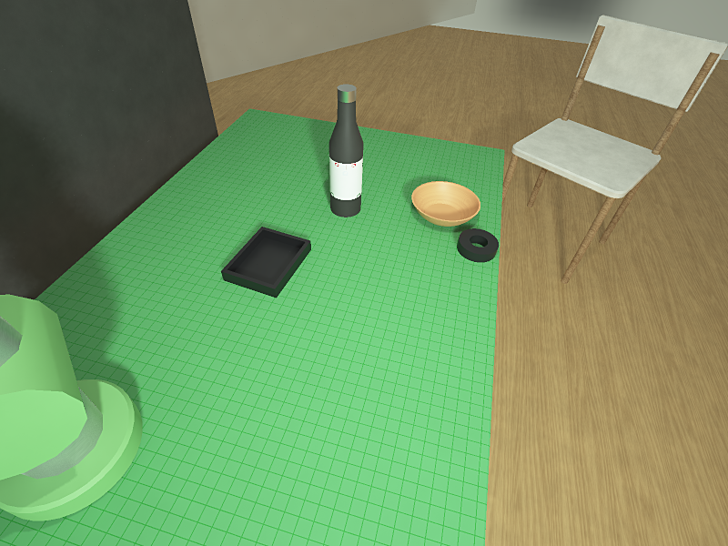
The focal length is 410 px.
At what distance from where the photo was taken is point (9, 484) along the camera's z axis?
404 millimetres

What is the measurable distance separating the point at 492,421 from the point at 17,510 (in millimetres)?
1175

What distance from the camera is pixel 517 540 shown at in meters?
1.054

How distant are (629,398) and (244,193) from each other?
1.367 m

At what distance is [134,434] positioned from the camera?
1.487 feet

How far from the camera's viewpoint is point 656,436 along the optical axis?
1264mm

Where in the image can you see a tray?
(267, 261)

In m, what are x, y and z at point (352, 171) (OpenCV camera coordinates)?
(-0.020, -0.178, 0.715)

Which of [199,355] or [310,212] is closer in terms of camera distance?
[199,355]

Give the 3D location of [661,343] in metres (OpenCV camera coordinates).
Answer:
(1.104, 0.262, 1.516)

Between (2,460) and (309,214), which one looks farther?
(309,214)

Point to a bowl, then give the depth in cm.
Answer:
(445, 203), 82.0 cm

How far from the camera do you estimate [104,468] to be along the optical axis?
418 millimetres

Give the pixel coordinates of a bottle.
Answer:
[346,156]

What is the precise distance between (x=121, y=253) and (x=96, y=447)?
36.0 cm

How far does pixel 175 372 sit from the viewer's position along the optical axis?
1.759ft

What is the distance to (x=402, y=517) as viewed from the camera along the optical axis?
0.428 meters

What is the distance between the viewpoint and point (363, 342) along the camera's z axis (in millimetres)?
581

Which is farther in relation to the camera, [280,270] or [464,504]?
[280,270]

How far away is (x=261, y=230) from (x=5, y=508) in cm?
47.0
